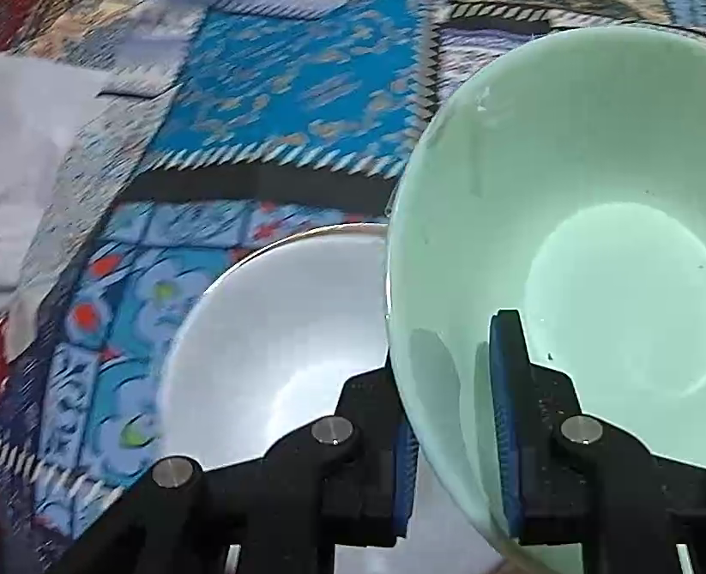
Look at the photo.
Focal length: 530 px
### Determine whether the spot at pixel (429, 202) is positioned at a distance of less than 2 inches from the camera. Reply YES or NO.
NO

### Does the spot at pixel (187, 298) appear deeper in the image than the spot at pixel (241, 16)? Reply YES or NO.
NO

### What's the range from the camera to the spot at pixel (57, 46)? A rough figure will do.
20 inches

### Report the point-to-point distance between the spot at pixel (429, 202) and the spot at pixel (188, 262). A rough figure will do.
8 inches

